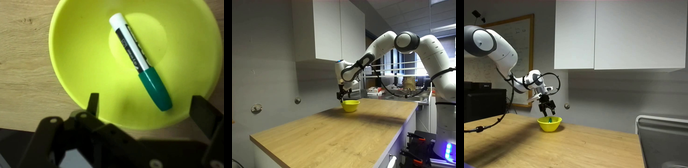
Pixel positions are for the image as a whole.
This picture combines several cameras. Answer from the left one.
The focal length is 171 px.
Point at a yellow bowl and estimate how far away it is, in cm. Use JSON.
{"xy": [75, 58], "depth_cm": 21.8}
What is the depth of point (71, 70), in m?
0.21
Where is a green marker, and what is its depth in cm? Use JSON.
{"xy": [140, 60], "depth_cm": 21.4}
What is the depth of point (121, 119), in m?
0.20
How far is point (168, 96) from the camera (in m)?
0.20
